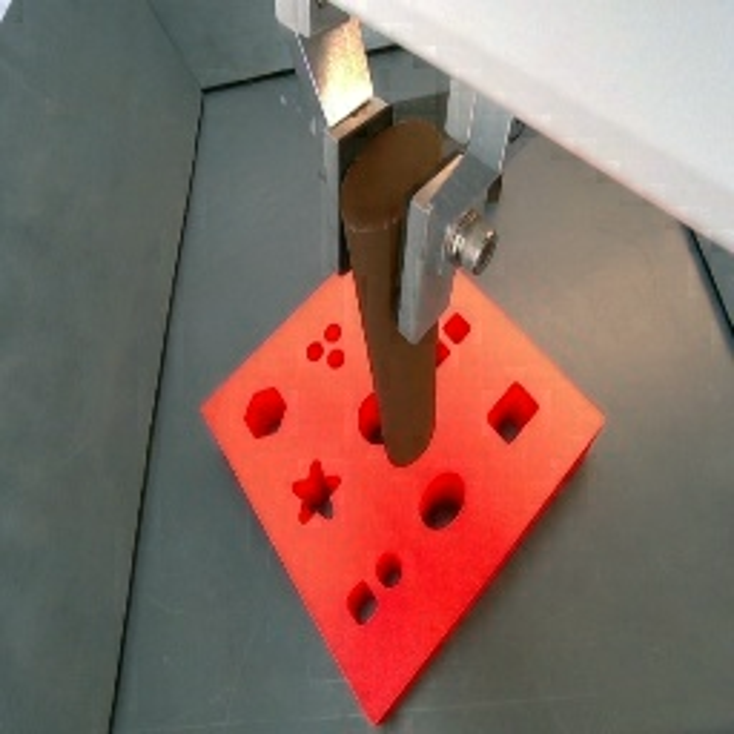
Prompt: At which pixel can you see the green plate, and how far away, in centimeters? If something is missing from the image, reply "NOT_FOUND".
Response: NOT_FOUND

